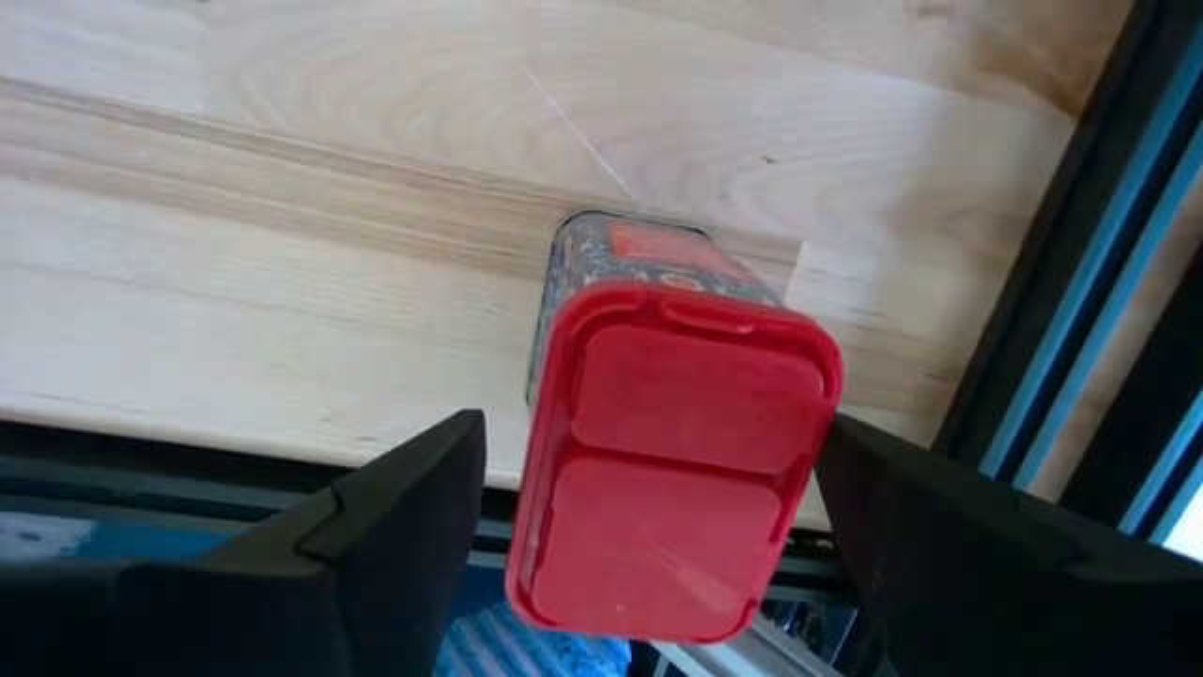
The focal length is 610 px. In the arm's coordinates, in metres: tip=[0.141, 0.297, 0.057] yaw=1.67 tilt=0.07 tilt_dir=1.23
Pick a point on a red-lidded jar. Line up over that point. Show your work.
Red-lidded jar: at (668, 442)
Where the gripper would land: (658, 439)
Offset right in the image ≈ 0.001 m
Offset up in the image ≈ 0.006 m
Image right, in the arm's axes = (cos(yaw), sin(yaw)) = (cos(1.67), sin(1.67)) = (-0.099, 0.995)
Image up, in the arm's axes = (-sin(yaw), cos(yaw)) = (-0.995, -0.099)
Move = offset right × image right + offset up × image up = 0.001 × (-0.099, 0.995) + 0.006 × (-0.995, -0.099) = (-0.006, 0.000) m
Goal = tip + move = (0.141, 0.297) + (-0.006, 0.000) = (0.135, 0.297) m
Distance to move = √((-0.006)² + 0.000²) = 0.006 m
Lined up before the move (within 0.02 m)? 0.006 < 0.02, so yes
